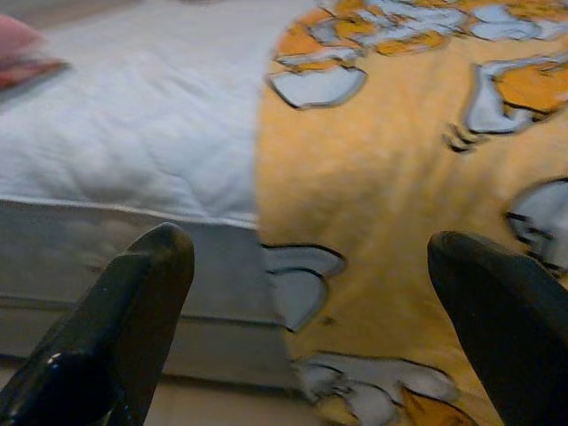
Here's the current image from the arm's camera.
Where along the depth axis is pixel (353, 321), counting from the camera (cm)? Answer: Roughly 48 cm.
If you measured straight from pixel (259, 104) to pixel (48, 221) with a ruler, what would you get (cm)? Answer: Around 34 cm.
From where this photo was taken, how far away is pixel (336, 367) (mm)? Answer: It's roughly 540 mm from the lens.
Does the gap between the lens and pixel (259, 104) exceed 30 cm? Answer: yes
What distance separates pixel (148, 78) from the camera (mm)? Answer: Looks like 605 mm.
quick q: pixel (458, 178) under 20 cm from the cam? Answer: no
